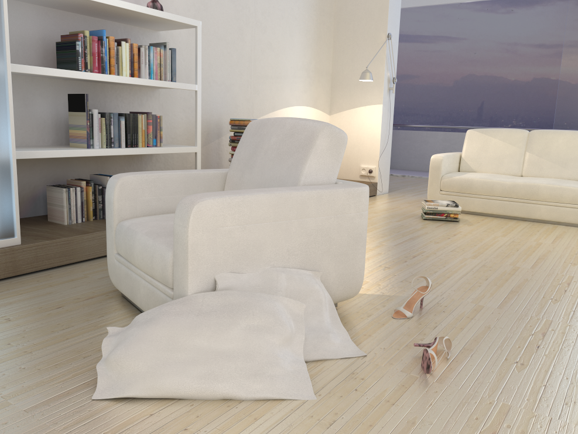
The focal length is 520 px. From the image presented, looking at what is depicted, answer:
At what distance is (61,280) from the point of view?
2663 mm

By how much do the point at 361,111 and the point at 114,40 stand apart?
3.57 metres

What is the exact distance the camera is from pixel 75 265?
2.94 m

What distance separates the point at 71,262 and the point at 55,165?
36.8 inches

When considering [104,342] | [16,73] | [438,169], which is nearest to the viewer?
[104,342]

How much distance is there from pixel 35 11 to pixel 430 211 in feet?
11.4

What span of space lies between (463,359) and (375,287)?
861 millimetres

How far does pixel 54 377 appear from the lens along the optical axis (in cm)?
168

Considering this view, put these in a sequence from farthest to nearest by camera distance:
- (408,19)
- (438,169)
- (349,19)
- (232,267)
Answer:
(408,19) > (349,19) > (438,169) > (232,267)

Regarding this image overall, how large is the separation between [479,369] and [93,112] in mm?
2679

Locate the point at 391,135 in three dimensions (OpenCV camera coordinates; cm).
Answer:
(128, -101, 646)

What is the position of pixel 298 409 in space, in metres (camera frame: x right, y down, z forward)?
(0.03, 0.57, 1.54)

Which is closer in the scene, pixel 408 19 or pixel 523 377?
pixel 523 377

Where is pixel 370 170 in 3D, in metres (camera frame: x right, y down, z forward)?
(0.99, -0.56, 6.28)

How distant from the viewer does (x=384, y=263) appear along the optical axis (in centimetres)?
321

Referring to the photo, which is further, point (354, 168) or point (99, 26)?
point (354, 168)

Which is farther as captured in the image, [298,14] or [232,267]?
[298,14]

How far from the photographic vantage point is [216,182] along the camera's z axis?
8.75 ft

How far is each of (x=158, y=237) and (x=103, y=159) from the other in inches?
82.1

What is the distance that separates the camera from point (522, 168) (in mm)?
5388

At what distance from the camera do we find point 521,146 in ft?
17.7

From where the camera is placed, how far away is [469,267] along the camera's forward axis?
3.18 metres

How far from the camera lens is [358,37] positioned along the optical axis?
6.19 metres
